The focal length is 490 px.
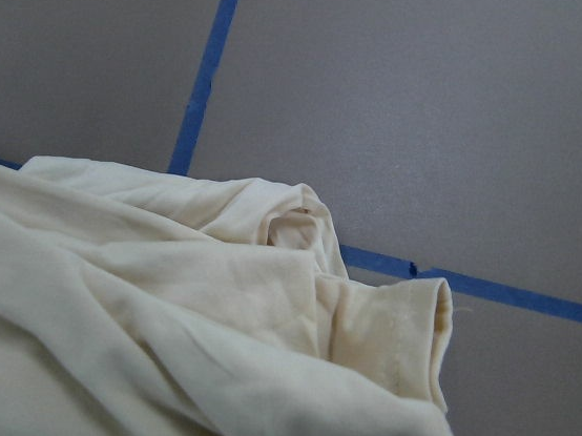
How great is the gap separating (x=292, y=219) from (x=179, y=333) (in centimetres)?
8.6

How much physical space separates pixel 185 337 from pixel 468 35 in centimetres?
26.8

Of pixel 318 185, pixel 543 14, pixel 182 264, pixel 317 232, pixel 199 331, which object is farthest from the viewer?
pixel 543 14

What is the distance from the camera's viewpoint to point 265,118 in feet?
0.871

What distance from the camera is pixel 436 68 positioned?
303 mm

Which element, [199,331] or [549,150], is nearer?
[199,331]

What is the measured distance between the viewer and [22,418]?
0.558 ft

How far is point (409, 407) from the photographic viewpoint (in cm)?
16.2

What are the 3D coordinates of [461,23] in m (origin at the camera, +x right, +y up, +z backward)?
(0.112, 0.128, -0.323)

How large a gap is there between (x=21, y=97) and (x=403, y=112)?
20.7 cm

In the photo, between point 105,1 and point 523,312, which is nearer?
point 523,312

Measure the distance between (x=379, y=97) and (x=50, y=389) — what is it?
22.3 cm

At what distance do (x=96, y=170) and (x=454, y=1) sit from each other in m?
0.259

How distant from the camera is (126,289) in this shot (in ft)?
0.595

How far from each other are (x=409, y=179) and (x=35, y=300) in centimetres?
19.1

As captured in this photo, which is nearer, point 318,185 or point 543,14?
point 318,185

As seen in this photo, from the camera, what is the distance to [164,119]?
25.3cm

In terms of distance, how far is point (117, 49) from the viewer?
26.4cm

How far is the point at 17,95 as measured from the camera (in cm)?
24.1

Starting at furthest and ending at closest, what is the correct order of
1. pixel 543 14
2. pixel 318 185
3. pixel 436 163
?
pixel 543 14 > pixel 436 163 > pixel 318 185

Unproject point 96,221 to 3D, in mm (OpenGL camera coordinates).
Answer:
(-85, -1, -210)

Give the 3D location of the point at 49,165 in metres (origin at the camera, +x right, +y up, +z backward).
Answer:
(-0.108, 0.024, -0.215)

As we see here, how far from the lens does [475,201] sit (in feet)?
0.889
